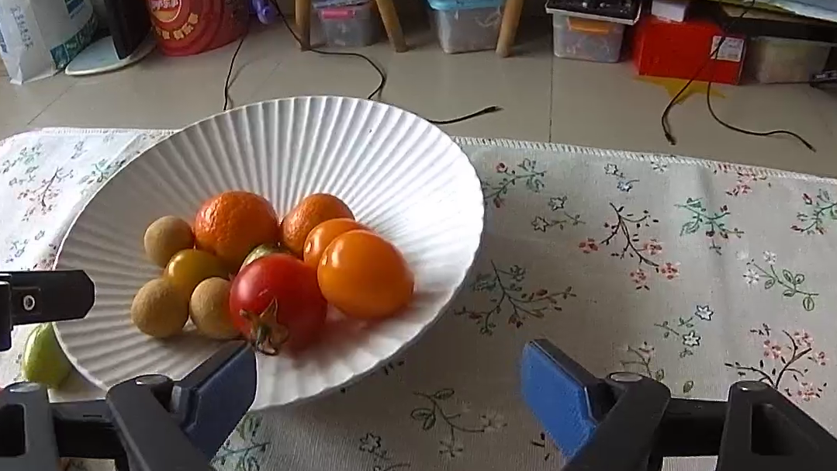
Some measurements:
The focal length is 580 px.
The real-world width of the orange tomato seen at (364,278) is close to 0.036 m.
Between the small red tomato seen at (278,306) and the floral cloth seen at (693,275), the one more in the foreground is the small red tomato.
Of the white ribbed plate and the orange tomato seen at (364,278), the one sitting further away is the white ribbed plate.
